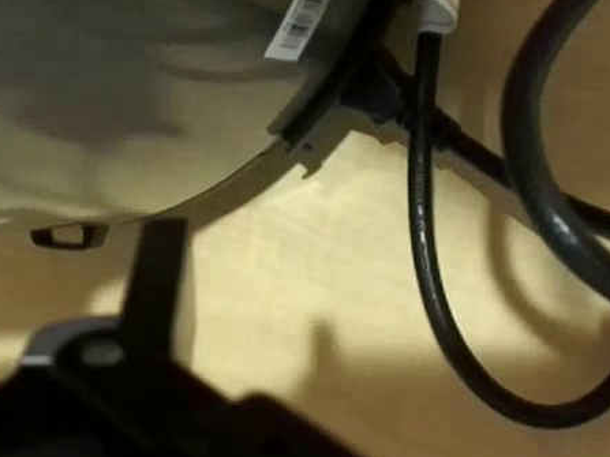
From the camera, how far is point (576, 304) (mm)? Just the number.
343
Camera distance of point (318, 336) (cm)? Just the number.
38.4
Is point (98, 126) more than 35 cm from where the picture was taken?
no
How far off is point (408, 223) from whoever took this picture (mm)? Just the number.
366
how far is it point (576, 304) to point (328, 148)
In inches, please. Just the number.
4.2
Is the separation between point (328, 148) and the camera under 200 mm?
no
